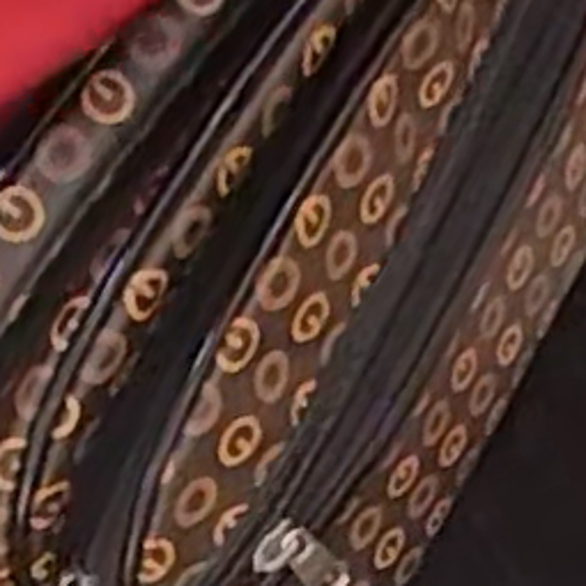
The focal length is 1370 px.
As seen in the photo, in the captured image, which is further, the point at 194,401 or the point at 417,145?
the point at 417,145

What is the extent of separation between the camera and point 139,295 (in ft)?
0.818

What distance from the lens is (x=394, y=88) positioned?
26.9 centimetres

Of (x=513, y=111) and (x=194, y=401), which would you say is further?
(x=513, y=111)

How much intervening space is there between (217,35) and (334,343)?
0.065m

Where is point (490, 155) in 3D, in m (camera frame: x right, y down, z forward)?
(0.044, -0.031, 0.307)

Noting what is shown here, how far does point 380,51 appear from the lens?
0.865 feet

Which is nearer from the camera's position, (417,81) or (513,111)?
(417,81)

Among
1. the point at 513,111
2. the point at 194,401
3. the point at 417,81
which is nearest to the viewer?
the point at 194,401

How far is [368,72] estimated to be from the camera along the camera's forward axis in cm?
26.3

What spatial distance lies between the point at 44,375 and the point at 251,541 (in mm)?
57

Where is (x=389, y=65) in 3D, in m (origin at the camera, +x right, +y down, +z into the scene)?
(0.018, -0.043, 0.264)

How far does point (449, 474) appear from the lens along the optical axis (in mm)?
325

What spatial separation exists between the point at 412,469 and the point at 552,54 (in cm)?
10.0

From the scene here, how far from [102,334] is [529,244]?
0.391 feet

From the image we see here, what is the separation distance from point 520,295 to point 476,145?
4.3 centimetres

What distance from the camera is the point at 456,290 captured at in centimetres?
30.8

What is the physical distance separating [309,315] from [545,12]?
97mm

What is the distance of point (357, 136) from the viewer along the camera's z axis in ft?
0.853

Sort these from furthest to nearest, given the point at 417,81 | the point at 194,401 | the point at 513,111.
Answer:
the point at 513,111 > the point at 417,81 > the point at 194,401

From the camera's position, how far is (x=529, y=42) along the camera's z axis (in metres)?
0.309

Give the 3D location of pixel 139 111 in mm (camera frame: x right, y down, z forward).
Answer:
(-30, -35, 268)

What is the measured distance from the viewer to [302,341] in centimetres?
26.8
